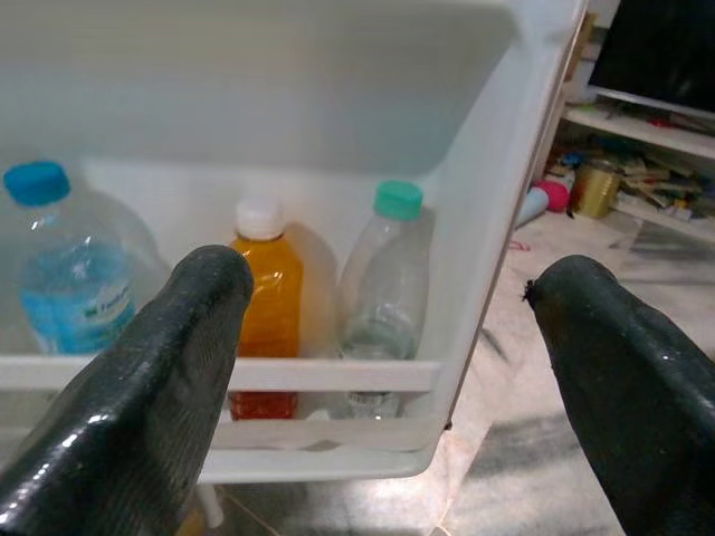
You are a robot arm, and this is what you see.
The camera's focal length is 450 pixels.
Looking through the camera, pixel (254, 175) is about 27 cm away.
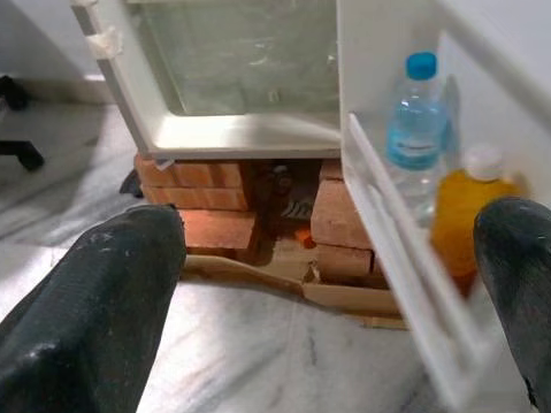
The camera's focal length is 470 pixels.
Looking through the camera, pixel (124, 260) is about 7 cm away.
